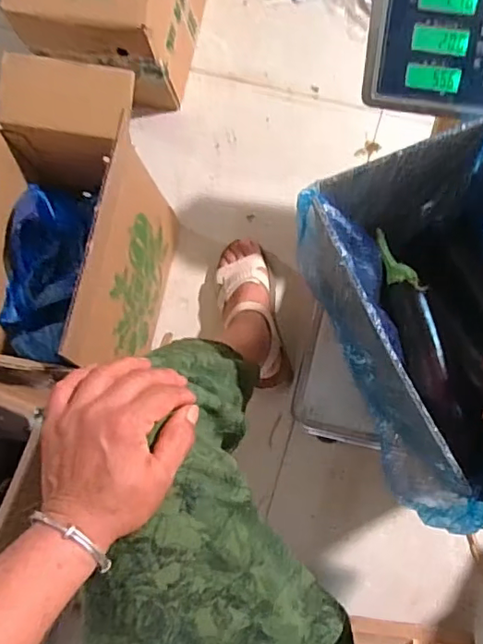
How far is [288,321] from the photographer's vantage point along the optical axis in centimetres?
91.5

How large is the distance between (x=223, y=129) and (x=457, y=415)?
0.73 m

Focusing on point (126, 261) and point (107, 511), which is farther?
point (126, 261)

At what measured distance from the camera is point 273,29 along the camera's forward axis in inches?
43.01

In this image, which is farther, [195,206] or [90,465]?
[195,206]

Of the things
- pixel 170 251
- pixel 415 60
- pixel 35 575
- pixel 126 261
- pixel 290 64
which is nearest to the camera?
pixel 35 575

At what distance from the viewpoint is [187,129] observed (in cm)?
107.3

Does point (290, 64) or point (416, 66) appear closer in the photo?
point (416, 66)

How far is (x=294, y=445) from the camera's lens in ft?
2.80

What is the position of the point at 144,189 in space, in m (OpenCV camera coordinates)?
(-0.133, -0.188, 0.848)

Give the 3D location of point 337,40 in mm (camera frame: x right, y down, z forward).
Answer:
(187, -519, 1047)

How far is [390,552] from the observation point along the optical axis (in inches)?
30.45

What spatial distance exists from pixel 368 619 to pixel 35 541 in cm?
57.0

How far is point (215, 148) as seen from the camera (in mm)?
1052

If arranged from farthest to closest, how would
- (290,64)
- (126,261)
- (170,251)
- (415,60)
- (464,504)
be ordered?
(290,64)
(170,251)
(126,261)
(415,60)
(464,504)

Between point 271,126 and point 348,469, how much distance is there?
63.0cm

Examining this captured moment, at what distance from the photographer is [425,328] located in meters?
0.55

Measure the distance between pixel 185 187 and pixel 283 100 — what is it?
23.9cm

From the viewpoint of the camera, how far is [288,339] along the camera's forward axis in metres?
0.90

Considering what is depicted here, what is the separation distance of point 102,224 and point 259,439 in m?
0.40

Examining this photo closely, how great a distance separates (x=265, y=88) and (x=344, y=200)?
0.61 meters

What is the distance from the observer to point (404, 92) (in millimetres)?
612

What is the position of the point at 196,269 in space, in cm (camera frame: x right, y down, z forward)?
(-7.1, -8.7, 98.8)
